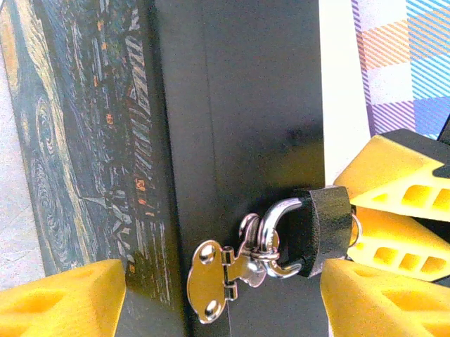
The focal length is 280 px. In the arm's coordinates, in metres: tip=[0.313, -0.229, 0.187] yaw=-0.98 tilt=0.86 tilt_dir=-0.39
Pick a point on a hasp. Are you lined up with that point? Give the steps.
Hasp: pixel (218, 277)
Where the gripper would land if it went straight down: (223, 273)
Error right in the image ≈ -0.009 m
Error up in the image ≈ 0.003 m
Image right, in the arm's axes = (cos(yaw), sin(yaw)) = (cos(-0.98), sin(-0.98)) = (0.557, -0.830)
Image up, in the arm's axes = (-sin(yaw), cos(yaw)) = (0.830, 0.557)
Move = error right · image right + error up · image up = -0.009 · (0.557, -0.830) + 0.003 · (0.830, 0.557) = (-0.003, 0.009) m
New position = tip + move = (0.313, -0.229) + (-0.003, 0.009) = (0.310, -0.220) m
Length of the move = √((-0.003)² + 0.009²) = 0.009 m
Lined up (within 0.02 m)? 0.009 < 0.02, so yes
